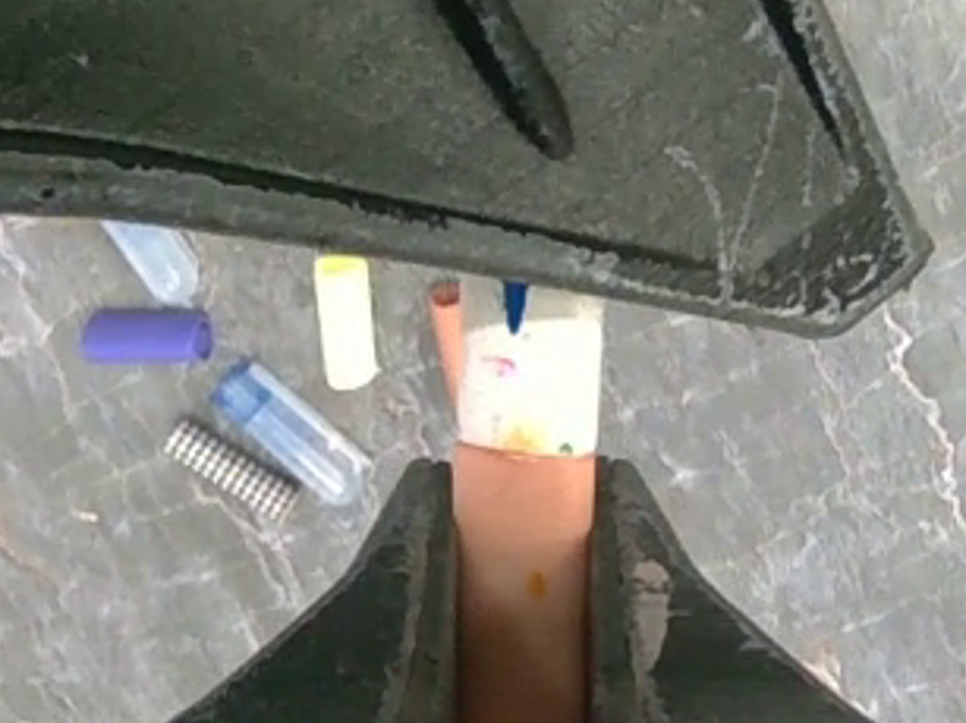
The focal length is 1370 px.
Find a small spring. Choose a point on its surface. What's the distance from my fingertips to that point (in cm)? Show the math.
Where the fingertips would meet: pixel (528, 482), depth ≈ 14.9 cm
Small spring: pixel (262, 488), depth ≈ 34.6 cm
Ahead = object depth - fingertip depth = 34.6 - 14.9 = 19.7 cm
Right of the fingertips ≈ -7.0 cm
Down from the fingertips ≈ 2.6 cm
Total distance = sqrt(ahead^2 + right^2 + down^2) = sqrt(19.7^2 + (-7.0)^2 + 2.6^2) = 21.1 cm
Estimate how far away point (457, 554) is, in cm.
11.4
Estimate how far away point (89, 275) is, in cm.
33.6
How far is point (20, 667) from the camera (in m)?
0.396
